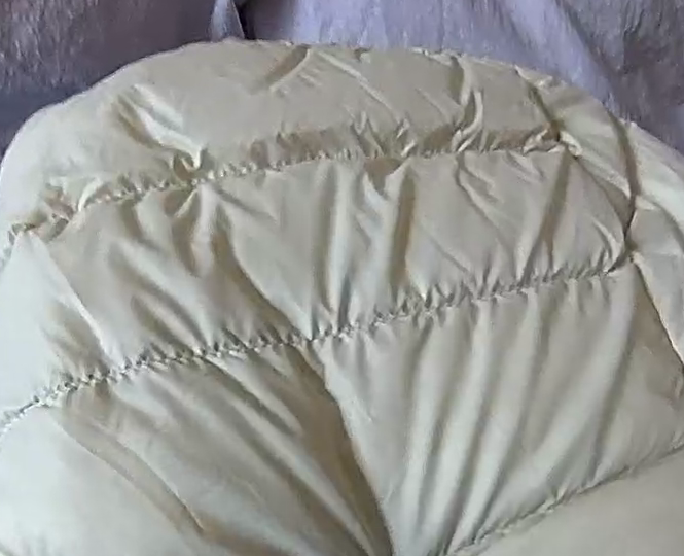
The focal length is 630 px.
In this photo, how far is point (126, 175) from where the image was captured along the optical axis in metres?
0.13

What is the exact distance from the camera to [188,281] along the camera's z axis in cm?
11.8

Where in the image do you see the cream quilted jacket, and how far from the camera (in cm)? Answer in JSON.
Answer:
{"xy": [349, 403], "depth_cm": 11.5}

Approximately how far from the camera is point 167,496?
0.317 ft

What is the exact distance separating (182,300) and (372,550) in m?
0.06

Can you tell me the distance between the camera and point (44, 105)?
0.30 metres

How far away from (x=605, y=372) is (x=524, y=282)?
0.084ft

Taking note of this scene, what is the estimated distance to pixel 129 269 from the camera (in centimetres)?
11.9

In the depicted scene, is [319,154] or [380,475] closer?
[380,475]

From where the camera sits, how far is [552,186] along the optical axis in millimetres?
152

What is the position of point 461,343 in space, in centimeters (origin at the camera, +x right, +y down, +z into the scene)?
(2.4, 1.2, 12.3)

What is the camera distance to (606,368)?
4.99 inches

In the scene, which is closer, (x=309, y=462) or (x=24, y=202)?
(x=309, y=462)

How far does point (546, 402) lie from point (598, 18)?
1.057ft

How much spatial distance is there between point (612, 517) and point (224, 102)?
0.12m

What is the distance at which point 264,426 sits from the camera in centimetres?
10.6

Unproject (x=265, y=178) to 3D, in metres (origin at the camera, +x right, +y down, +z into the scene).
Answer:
(-0.016, -0.022, 0.134)

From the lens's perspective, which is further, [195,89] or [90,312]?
[195,89]
